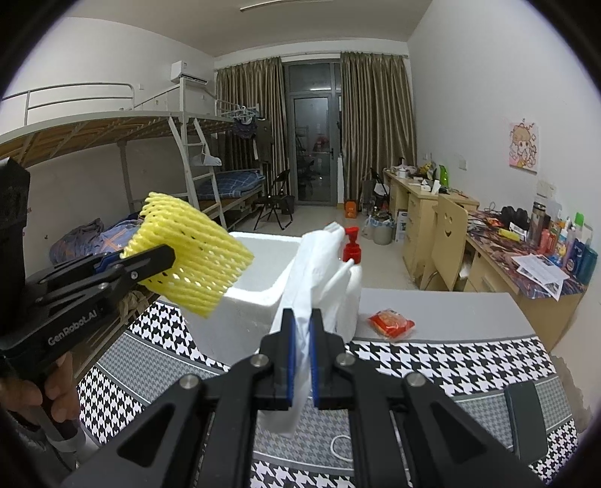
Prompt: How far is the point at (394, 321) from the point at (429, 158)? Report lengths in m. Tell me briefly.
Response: Roughly 2.99 metres.

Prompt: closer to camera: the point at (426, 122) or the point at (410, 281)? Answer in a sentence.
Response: That would be the point at (410, 281).

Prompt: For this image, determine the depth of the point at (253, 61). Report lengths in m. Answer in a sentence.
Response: That's 2.83 metres.

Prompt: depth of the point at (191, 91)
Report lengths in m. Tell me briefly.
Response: Around 2.65 metres.

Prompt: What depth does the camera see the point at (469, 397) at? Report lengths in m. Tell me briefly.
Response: Looks like 0.23 metres.

